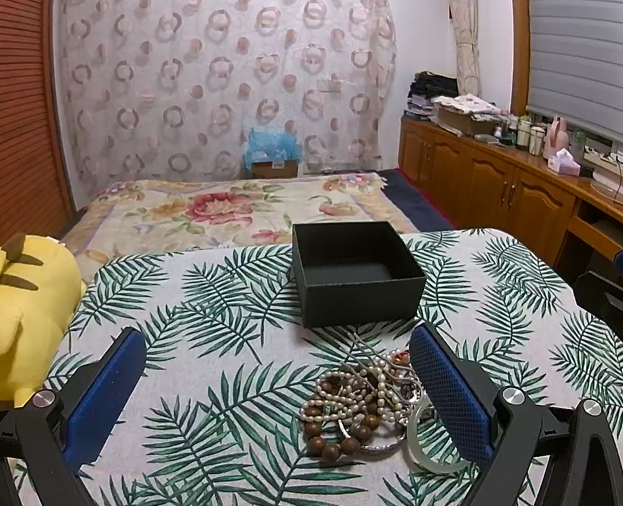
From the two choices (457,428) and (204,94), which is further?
(204,94)

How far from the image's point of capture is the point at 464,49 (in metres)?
1.748

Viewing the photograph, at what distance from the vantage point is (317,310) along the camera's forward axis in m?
0.322

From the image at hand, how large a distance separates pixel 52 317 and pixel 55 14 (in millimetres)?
2179

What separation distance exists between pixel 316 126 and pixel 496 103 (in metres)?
1.276

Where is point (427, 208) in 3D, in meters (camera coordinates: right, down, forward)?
(0.490, -0.180, 1.312)

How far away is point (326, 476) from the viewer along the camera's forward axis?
200 millimetres

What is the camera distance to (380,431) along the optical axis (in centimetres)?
23.5

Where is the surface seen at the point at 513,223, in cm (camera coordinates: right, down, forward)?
(99.9, -12.9, 139.1)

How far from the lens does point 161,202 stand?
4.119ft

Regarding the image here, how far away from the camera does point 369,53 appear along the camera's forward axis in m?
1.936

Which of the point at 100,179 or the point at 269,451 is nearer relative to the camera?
the point at 269,451

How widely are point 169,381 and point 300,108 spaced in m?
2.116

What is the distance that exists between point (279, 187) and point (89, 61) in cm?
157.6

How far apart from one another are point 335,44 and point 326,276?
6.698ft

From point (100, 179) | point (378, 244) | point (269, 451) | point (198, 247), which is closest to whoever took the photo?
point (269, 451)

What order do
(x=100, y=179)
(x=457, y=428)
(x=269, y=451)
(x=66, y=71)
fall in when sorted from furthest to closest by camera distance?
1. (x=100, y=179)
2. (x=66, y=71)
3. (x=269, y=451)
4. (x=457, y=428)

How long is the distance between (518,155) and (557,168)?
274 millimetres

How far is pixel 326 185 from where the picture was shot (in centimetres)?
148.8

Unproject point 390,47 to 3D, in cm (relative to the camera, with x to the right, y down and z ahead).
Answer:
(59.2, -143.2, 194.1)

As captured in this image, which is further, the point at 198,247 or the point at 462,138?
the point at 462,138

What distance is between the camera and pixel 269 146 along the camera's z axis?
6.842ft

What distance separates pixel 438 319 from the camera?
35.1 centimetres
